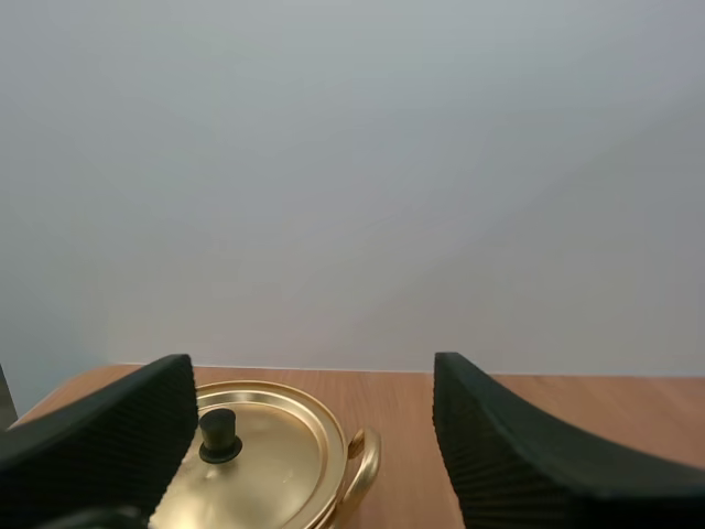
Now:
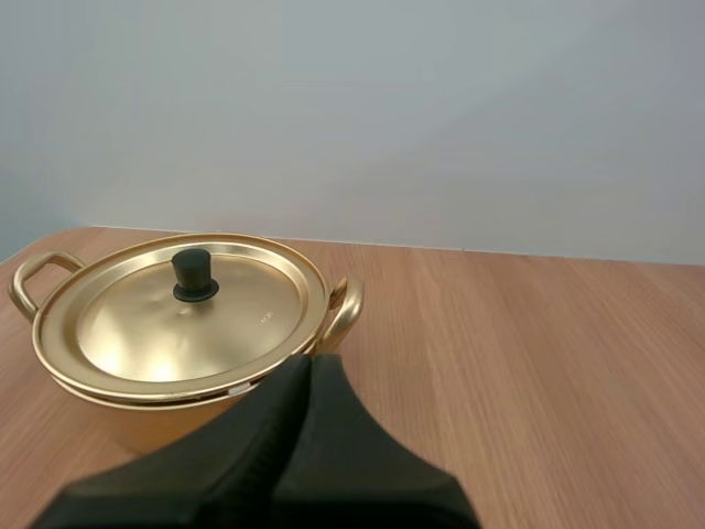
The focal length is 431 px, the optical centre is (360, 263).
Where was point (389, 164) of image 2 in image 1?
[399, 297]
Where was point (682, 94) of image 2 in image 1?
[663, 223]
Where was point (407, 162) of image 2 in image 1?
[415, 295]
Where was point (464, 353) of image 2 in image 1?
hidden
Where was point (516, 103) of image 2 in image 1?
[511, 238]
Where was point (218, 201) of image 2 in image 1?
[239, 337]
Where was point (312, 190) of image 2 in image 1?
[327, 323]
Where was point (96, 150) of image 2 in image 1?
[128, 295]
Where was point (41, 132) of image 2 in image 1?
[81, 282]
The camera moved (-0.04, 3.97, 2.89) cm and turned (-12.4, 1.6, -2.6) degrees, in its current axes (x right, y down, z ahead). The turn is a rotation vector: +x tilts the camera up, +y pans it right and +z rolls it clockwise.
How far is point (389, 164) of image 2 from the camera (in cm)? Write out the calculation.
Match in image 1: (399, 297)
Lens distortion: small
With the camera's turn undone = (399, 297) rotated by (12.4, -1.6, 2.6) degrees = (388, 205)
Disparity in y = 205 - 164 = 41 px
Pixels from centre = 205 - 263 = -58 px
Depth = (focal length * move down - pixels from centre * move ahead) / disparity = (431 * 3.97 - (-58) * 2.89) / 41 = (1711.07 - (-167.62)) / 41 = 1878.69 / 41 = 45.8 cm
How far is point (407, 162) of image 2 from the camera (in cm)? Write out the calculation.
Match in image 1: (415, 295)
Lens distortion: small
With the camera's turn undone = (415, 295) rotated by (12.4, -1.6, 2.6) degrees = (404, 204)
Disparity in y = 204 - 162 = 42 px
Pixels from centre = 204 - 263 = -59 px
Depth = (focal length * move down - pixels from centre * move ahead) / disparity = (431 * 3.97 - (-59) * 2.89) / 42 = (1711.07 - (-170.51)) / 42 = 1881.58 / 42 = 44.8 cm
